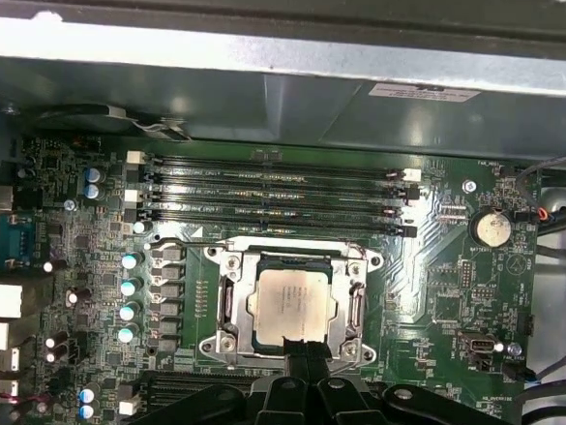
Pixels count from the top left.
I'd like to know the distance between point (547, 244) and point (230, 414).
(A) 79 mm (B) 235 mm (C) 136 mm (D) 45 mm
(B)
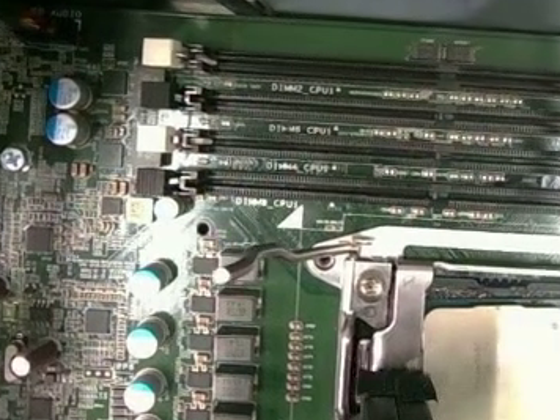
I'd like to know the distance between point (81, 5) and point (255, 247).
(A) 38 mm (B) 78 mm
(B)
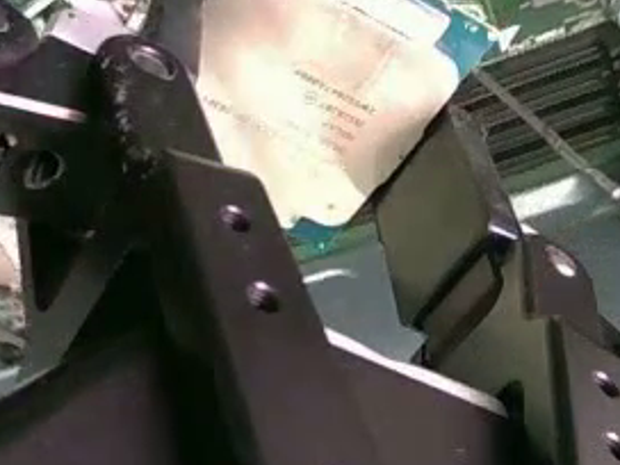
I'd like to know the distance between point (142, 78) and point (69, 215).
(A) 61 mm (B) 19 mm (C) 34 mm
(B)
